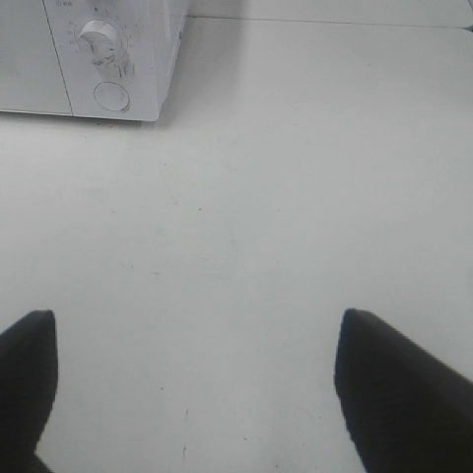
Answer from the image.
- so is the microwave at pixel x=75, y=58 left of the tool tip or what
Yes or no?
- Yes.
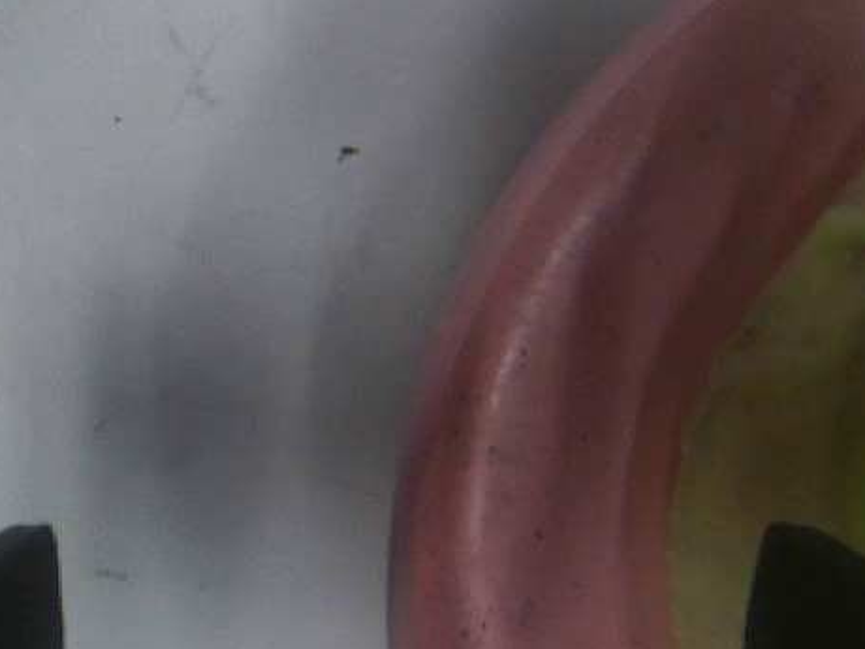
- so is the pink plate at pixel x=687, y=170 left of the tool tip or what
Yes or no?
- No.
